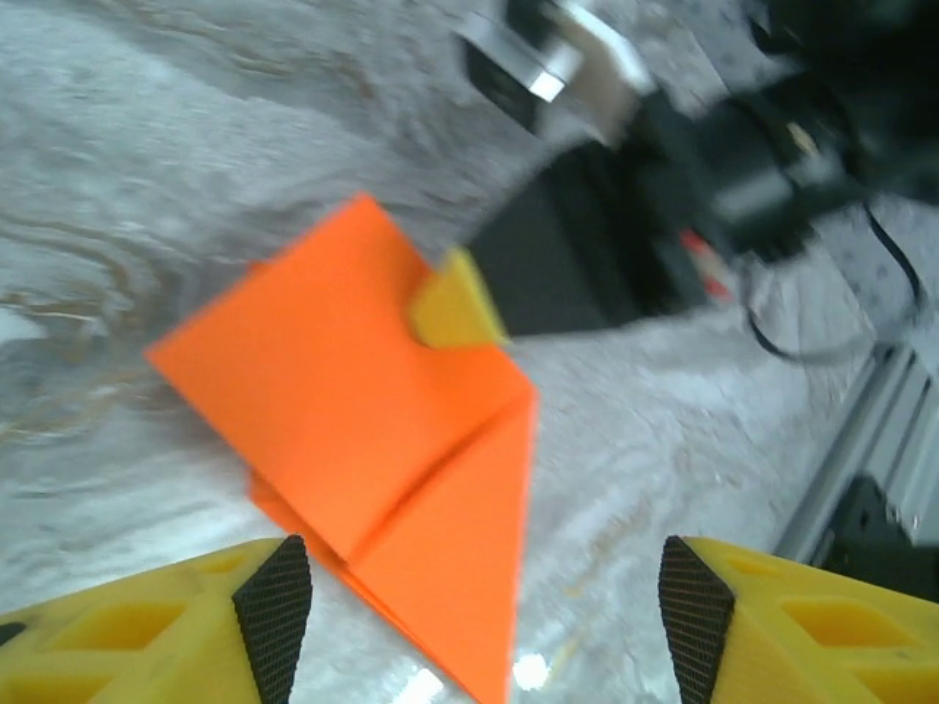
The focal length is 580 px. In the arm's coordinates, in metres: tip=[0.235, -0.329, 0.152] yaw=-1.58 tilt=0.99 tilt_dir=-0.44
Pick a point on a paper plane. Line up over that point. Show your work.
Paper plane: at (386, 446)
Spot straight below the gripper: (274, 590)
Error right in the picture ≈ 0.024 m
Error up in the picture ≈ 0.047 m
Picture right, in the arm's axes = (cos(yaw), sin(yaw)) = (cos(-1.58), sin(-1.58)) = (-0.009, -1.000)
Picture up, in the arm's axes = (-sin(yaw), cos(yaw)) = (1.000, -0.009)
Move = error right · picture right + error up · picture up = 0.024 · (-0.009, -1.000) + 0.047 · (1.000, -0.009) = (0.047, -0.024) m
New position = tip + move = (0.235, -0.329) + (0.047, -0.024) = (0.282, -0.353) m
Distance to move = √(0.047² + (-0.024)²) = 0.053 m
Lined up to begin with (within 0.02 m)? 0.053 ≥ 0.02, so no
